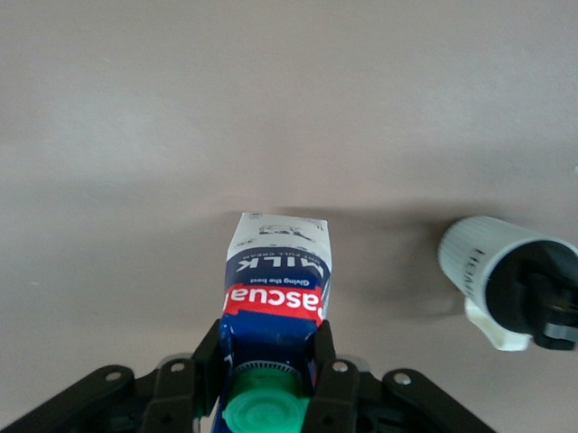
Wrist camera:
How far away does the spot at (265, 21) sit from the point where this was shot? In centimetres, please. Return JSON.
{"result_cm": 32.1}

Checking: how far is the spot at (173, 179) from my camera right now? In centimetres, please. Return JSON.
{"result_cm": 35.6}

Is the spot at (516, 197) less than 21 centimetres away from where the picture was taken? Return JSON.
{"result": false}

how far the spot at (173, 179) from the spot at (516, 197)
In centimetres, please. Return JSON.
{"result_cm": 34.4}

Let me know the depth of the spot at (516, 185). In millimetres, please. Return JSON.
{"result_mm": 343}

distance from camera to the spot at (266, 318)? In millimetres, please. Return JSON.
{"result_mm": 141}

